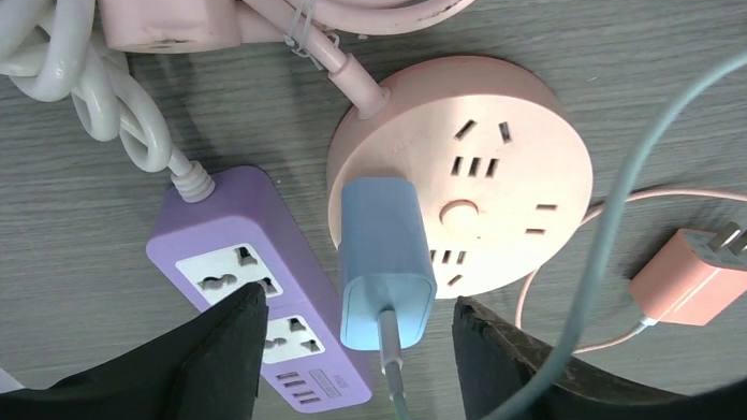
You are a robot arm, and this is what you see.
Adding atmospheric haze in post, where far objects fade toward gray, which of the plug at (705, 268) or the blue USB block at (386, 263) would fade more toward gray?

the plug

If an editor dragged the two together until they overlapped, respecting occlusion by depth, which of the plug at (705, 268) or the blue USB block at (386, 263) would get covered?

the plug

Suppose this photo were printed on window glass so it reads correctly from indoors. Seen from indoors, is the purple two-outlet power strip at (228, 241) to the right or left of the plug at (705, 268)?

left

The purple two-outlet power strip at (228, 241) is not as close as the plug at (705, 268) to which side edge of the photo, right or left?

right

